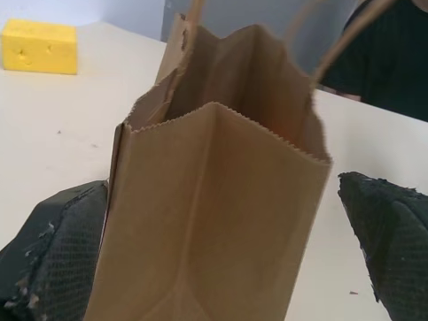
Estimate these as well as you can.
Range to the black shirt at (x=414, y=48)?
1) 88.5cm
2) 51.6cm
1
Find the real distance, not the image one, between the spot at pixel (x=366, y=89) and the black shirt at (x=414, y=48).
1) 14.5cm
2) 37.9cm
3) 61.2cm
4) 23.4cm
1
Of the spot at pixel (x=408, y=239) and the spot at pixel (x=366, y=89), which is a longer way from the camera?
1) the spot at pixel (x=408, y=239)
2) the spot at pixel (x=366, y=89)
2
What's the z-distance of the spot at pixel (x=220, y=113) from the camera?
1) 13.7cm
2) 21.0cm
1
is the spot at pixel (x=25, y=36) closer than 60cm to the camera
1) No
2) Yes
2
Tell me the distance from the viewpoint to the spot at pixel (x=187, y=159).
1) 13.4cm
2) 25.2cm
1
Estimate the camera's range to the spot at pixel (x=182, y=157).
1) 13.0cm
2) 19.0cm
3) 27.7cm
1
